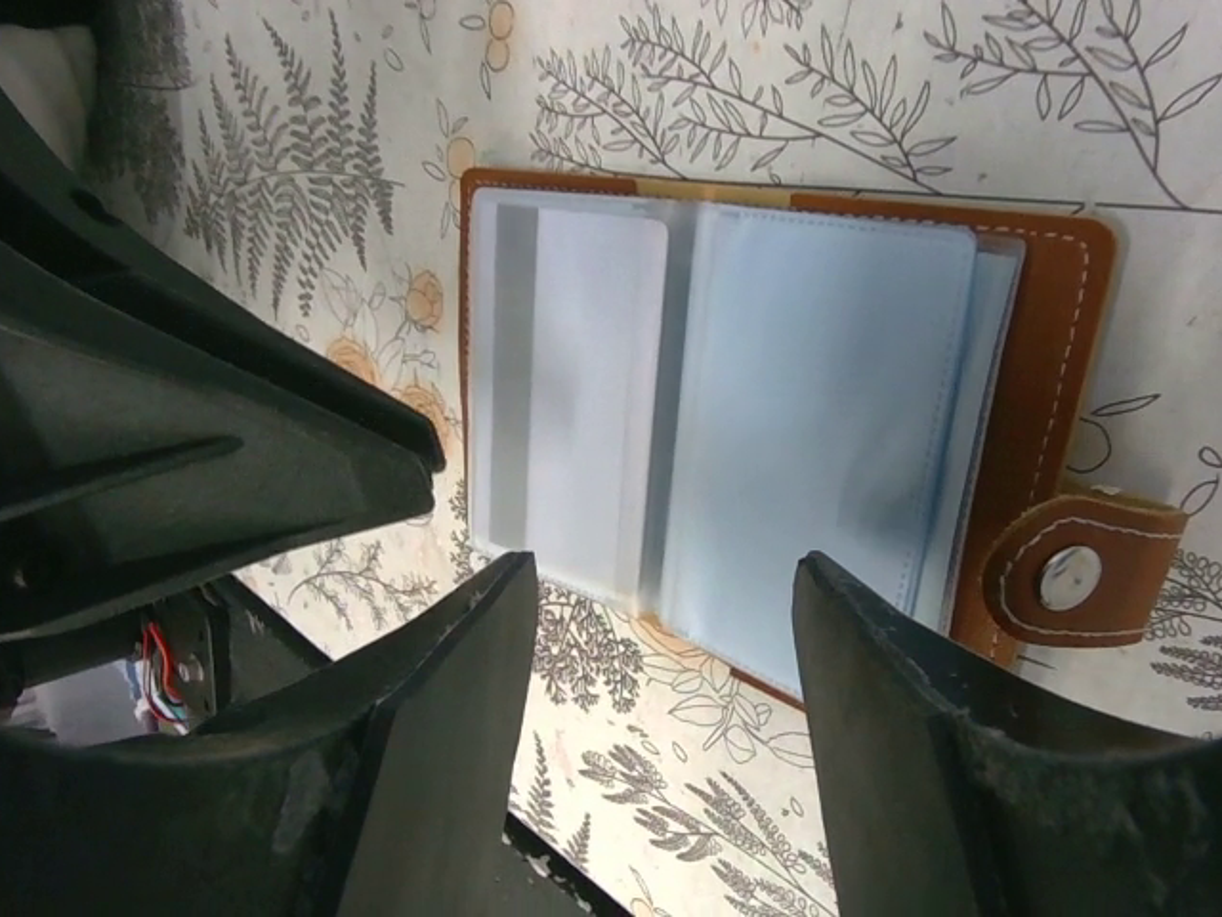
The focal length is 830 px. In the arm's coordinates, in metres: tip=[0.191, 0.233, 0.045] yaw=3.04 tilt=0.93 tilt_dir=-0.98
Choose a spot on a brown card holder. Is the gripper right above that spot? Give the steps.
Brown card holder: at (1066, 543)
Going straight down, the gripper lands at: (750, 535)
Gap right in the image ≈ 0.061 m
Gap up in the image ≈ 0.011 m
Image right, in the arm's axes = (cos(yaw), sin(yaw)) = (cos(3.04), sin(3.04)) = (-0.995, 0.101)
Image up, in the arm's axes = (-sin(yaw), cos(yaw)) = (-0.101, -0.995)
Move = gap right × image right + gap up × image up = 0.061 × (-0.995, 0.101) + 0.011 × (-0.101, -0.995) = (-0.062, -0.005) m
Goal = tip + move = (0.191, 0.233) + (-0.062, -0.005) = (0.129, 0.228) m
Length of the move = √((-0.062)² + (-0.005)²) = 0.062 m
Lined up (within 0.02 m)? 0.062 ≥ 0.02, so no
